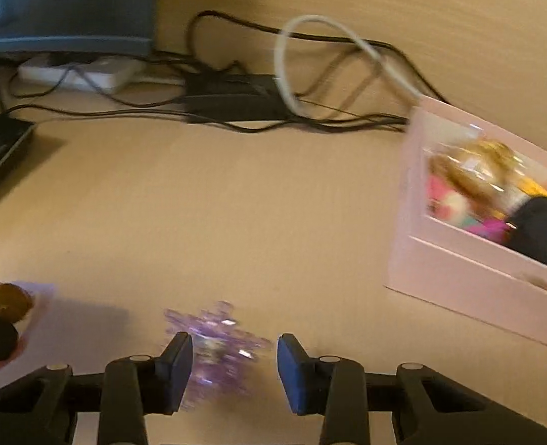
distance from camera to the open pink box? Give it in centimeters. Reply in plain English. The depth is 21.5 centimeters.
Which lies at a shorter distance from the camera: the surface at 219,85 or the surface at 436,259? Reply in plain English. Looks like the surface at 436,259.
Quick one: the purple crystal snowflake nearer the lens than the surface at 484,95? Yes
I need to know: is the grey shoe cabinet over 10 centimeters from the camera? I can't spot any grey shoe cabinet.
